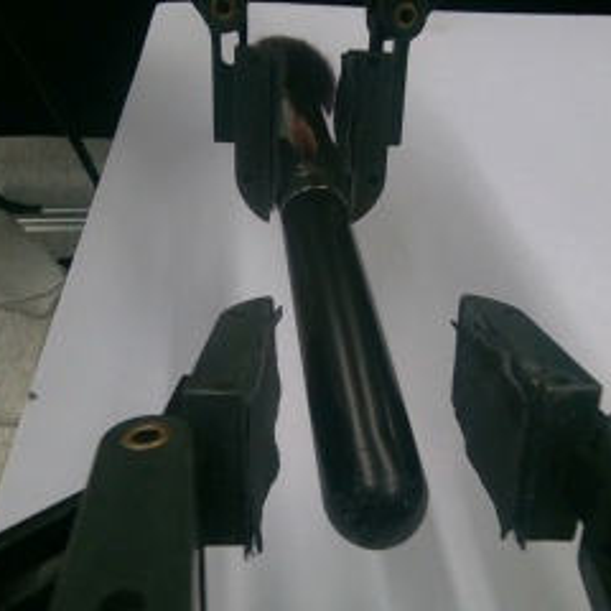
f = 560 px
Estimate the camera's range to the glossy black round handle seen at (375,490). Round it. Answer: about 0.08 metres
